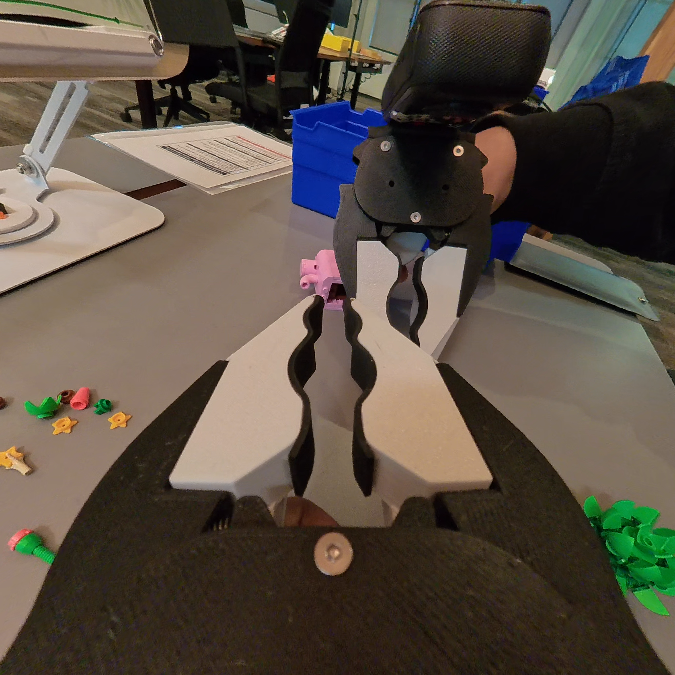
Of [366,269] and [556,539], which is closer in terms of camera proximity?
[556,539]

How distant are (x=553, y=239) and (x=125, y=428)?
3243 mm

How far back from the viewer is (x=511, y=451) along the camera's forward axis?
0.071 m

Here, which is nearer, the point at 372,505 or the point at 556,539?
the point at 556,539

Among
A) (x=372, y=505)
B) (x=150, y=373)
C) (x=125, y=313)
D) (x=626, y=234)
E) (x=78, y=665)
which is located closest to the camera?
(x=78, y=665)

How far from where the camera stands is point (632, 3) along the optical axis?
3.967 m

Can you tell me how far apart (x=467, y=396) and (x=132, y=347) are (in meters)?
0.211

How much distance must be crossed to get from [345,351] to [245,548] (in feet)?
0.671

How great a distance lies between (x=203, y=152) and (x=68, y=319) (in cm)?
38.5

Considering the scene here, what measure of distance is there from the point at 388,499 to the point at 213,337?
0.192 m

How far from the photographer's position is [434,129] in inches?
6.92

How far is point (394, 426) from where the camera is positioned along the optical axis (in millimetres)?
76

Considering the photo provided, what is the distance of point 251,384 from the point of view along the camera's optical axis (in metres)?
0.088

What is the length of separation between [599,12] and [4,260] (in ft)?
22.978

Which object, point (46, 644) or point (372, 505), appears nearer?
point (46, 644)

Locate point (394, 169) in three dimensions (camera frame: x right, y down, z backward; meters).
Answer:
(0.032, -0.094, -0.179)

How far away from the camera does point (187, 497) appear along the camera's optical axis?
6.3cm

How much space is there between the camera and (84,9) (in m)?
0.194

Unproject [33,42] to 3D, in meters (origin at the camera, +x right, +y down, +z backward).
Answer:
(-0.156, -0.152, -0.165)

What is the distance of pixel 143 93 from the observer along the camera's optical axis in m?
1.901

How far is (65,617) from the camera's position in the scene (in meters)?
0.047

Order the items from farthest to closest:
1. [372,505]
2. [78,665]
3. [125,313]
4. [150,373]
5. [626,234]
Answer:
[626,234]
[125,313]
[150,373]
[372,505]
[78,665]

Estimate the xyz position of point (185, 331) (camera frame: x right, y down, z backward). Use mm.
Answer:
(-108, -5, -233)
